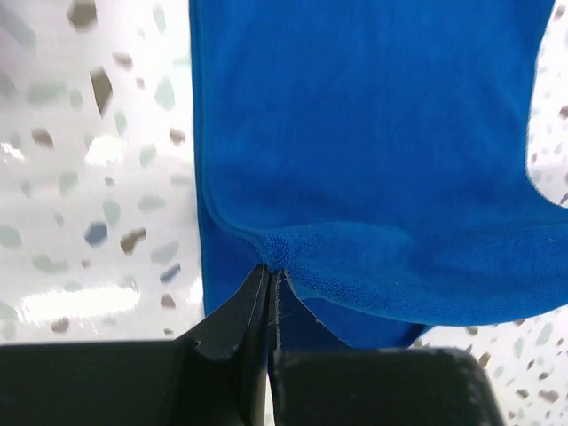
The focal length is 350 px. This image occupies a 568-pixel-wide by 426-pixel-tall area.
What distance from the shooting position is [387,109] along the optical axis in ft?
0.889

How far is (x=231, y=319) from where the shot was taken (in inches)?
3.50

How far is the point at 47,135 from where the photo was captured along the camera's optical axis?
21.0cm

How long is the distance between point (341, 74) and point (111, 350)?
25.9 centimetres

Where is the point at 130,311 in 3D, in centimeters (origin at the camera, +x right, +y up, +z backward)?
(-10.8, -6.5, -23.4)

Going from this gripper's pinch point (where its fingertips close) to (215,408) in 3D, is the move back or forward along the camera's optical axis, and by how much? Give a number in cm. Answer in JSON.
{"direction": "back", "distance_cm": 9.7}

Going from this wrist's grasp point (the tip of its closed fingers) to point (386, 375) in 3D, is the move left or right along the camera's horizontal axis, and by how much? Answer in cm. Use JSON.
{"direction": "right", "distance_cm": 1.7}

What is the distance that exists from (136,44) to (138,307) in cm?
17.3

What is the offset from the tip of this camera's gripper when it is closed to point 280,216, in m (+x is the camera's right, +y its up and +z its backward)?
(0.001, 0.024, -0.102)

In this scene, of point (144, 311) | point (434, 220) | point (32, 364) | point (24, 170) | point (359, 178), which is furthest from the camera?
point (434, 220)

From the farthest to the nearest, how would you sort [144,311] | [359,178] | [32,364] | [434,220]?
[434,220] > [359,178] > [144,311] > [32,364]

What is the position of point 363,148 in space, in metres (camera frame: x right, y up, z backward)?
(0.057, 0.052, -0.269)

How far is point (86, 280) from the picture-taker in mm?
224

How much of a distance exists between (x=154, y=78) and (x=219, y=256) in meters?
0.126

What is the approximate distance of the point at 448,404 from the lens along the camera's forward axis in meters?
0.030

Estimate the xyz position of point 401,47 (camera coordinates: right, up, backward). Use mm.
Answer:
(87, 131, -267)

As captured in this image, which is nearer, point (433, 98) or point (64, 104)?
point (64, 104)

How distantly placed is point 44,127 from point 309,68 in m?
0.176

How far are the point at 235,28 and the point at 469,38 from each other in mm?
195

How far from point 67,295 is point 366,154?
23.2cm

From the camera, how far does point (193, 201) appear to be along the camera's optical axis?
23.9 cm

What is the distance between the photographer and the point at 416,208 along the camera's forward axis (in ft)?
0.948

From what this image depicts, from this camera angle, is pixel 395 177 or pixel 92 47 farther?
pixel 395 177

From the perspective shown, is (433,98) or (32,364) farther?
(433,98)

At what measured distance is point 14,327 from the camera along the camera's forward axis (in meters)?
0.214

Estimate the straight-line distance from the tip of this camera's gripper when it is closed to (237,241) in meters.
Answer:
0.100

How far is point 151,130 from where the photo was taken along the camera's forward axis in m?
0.227
